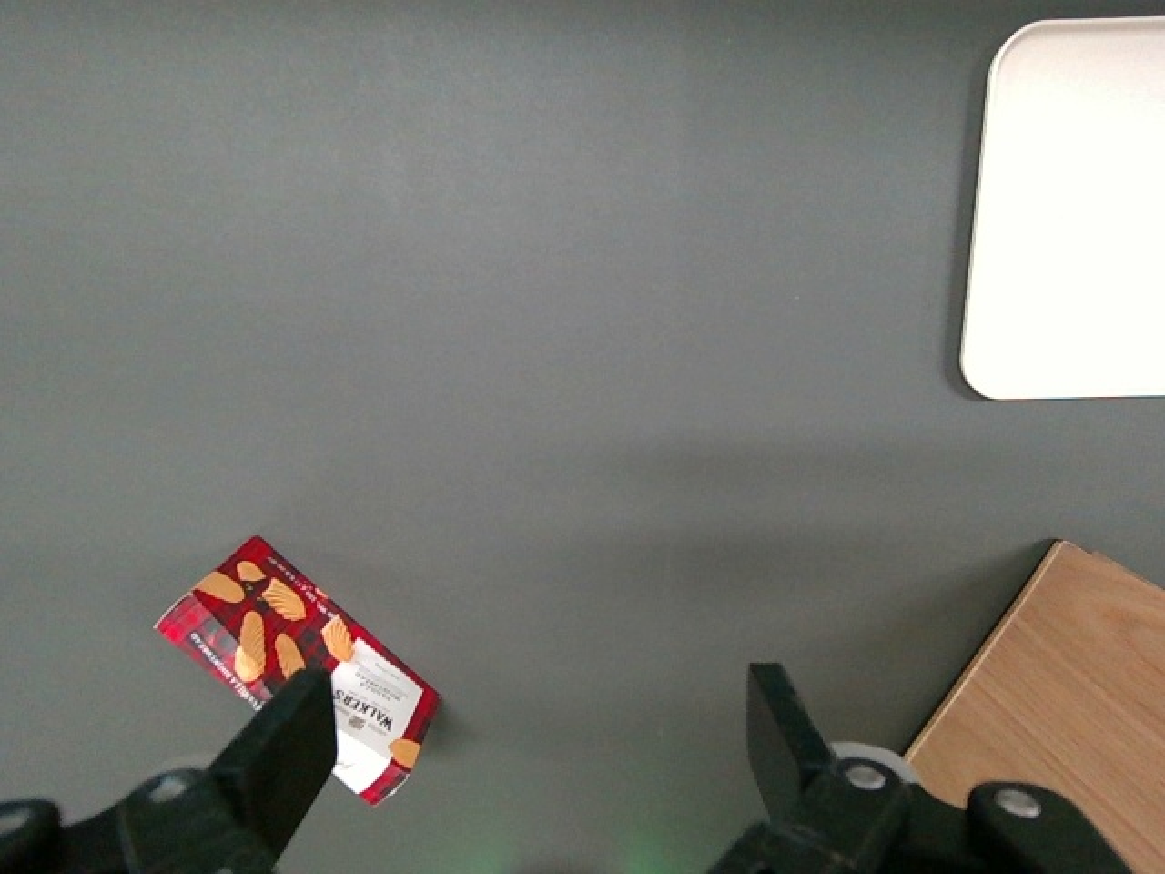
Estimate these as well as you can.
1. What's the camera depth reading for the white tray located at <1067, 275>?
527 mm
